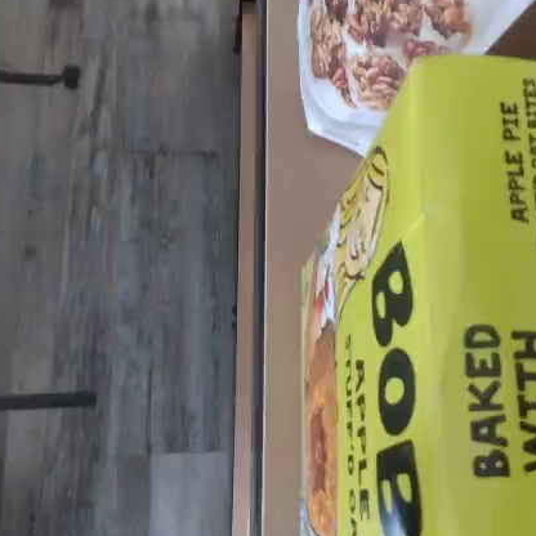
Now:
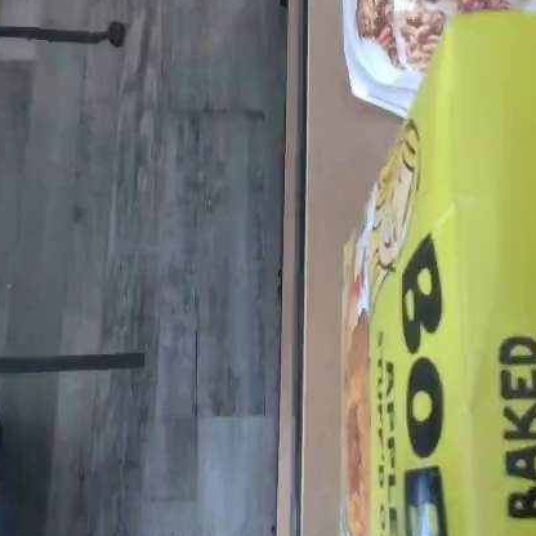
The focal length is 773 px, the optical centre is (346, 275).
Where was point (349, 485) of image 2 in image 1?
[313, 485]
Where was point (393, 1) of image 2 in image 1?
[345, 46]
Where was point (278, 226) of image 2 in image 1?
[233, 263]
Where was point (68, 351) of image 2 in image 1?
[19, 390]
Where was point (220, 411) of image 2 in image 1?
[174, 448]
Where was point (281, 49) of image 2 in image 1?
[235, 93]
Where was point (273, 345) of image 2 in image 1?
[228, 382]
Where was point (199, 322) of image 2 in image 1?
[152, 360]
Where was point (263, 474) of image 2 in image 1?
[217, 512]
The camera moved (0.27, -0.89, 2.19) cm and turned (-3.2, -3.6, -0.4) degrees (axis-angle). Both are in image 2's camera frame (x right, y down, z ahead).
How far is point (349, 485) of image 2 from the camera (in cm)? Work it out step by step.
Same point in image 1: (313, 485)
Lens distortion: small
Corrected for the turn = (313, 485) rotated by (3.2, 3.6, 0.4) degrees = (360, 439)
Disparity in y = 439 − 485 = -46 px
Pixels from centre = 439 − 275 = 164 px
Depth = (focal length × move down − pixels from centre × move ahead) ÷ disparity = (773 × (-0.89) − 164 × 2.19) ÷ (-46) = (-687.97 − 359.16) ÷ (-46) = -1047.13 ÷ (-46) = 22.8 cm
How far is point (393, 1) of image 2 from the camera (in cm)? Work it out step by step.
Same point in image 1: (345, 46)
Lens distortion: small
Corrected for the turn = (345, 46) rotated by (3.2, 3.6, 0.4) degrees = (396, -2)
Disparity in x = 396 − 393 = 3 px, too small to triangulate
Depth ≈ 25.7 cm
